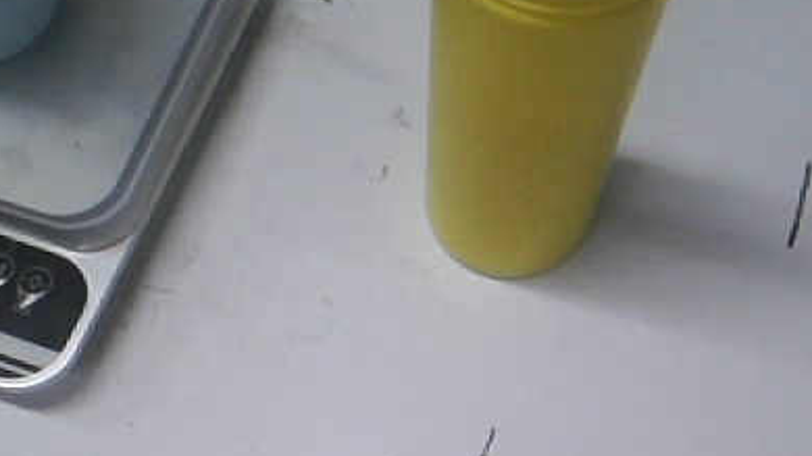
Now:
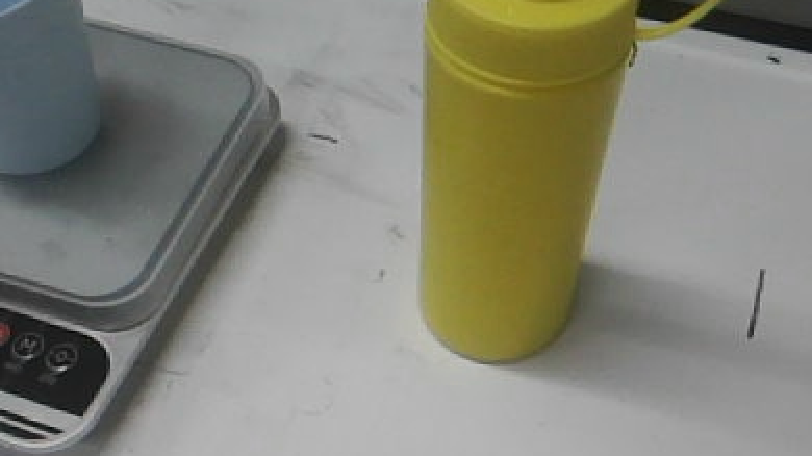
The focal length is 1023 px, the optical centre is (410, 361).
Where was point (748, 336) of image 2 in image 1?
[789, 243]
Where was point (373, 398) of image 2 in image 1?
[377, 319]
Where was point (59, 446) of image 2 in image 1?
[38, 385]
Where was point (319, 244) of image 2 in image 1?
[315, 134]
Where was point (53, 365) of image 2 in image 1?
[26, 292]
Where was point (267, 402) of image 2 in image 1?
[262, 325]
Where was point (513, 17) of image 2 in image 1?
out of view
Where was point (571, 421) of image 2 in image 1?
[591, 345]
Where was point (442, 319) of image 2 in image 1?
[452, 232]
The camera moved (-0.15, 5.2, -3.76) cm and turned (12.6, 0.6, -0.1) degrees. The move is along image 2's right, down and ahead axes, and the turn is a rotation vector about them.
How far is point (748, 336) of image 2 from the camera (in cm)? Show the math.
Match in image 1: (789, 243)
Lens distortion: small
Corrected for the turn = (789, 243) rotated by (-12.6, -0.6, 0.1) degrees = (776, 470)
Disparity in y = 470 - 336 = 134 px
Pixels from centre = 470 - 361 = 109 px
Depth = (focal length * move down - pixels from centre * move ahead) / disparity = (1023 * 5.2 - 109 * (-3.76)) / 134 = (5319.6 - (-409.84)) / 134 = 5729.44 / 134 = 42.8 cm
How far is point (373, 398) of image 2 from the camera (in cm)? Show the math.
Match in image 1: (377, 319)
Lens distortion: small
Corrected for the turn = (377, 319) rotated by (-12.6, -0.6, 0.1) degrees = (366, 546)
Disparity in y = 546 - 398 = 148 px
Pixels from centre = 546 - 361 = 185 px
Depth = (focal length * move down - pixels from centre * move ahead) / disparity = (1023 * 5.2 - 185 * (-3.76)) / 148 = (5319.6 - (-695.6)) / 148 = 6015.2 / 148 = 40.6 cm
